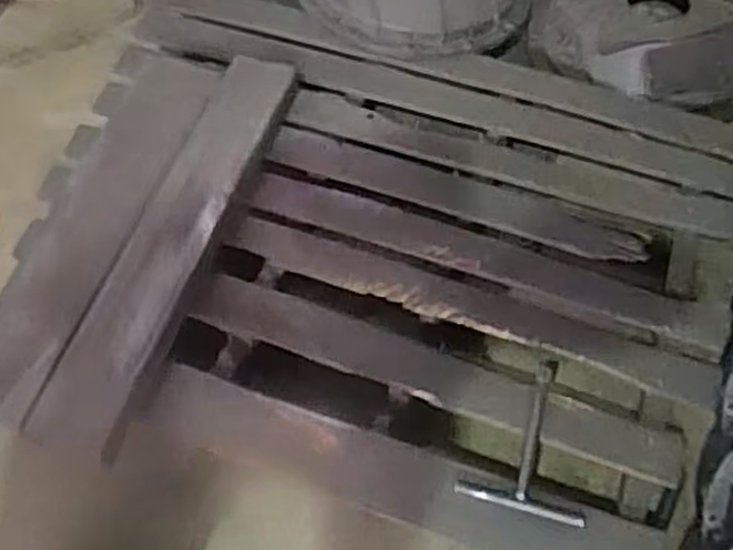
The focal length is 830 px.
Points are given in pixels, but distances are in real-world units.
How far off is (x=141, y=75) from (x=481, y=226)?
65.7 cm

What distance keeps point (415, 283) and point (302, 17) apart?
1.888 ft

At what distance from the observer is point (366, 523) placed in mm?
1084

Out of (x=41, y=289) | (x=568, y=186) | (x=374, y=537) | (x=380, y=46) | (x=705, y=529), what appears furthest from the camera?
(x=380, y=46)

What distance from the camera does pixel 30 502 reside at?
1111 millimetres

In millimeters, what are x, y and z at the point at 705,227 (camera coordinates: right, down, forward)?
(516, -72, 1253)

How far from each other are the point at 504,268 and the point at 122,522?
25.39 inches

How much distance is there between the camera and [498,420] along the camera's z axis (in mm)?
1117

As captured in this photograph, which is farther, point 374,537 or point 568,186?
point 568,186

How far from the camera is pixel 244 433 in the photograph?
1142mm

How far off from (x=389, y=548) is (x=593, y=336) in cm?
41.2

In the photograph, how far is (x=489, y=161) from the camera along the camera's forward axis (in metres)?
1.36

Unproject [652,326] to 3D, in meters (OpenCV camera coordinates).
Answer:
(0.409, 0.074, 1.178)

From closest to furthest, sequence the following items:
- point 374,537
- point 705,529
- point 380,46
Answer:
point 705,529
point 374,537
point 380,46

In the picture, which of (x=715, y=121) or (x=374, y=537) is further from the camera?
(x=715, y=121)

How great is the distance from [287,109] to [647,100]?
606 mm

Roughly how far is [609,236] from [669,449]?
0.35 meters

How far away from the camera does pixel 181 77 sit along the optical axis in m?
1.45

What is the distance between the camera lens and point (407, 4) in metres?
1.46

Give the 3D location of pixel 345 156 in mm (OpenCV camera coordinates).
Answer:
(-34, -194, 1378)

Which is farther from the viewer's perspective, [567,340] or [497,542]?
[567,340]

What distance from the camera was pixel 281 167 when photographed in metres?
1.36

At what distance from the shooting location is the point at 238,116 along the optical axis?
1399mm
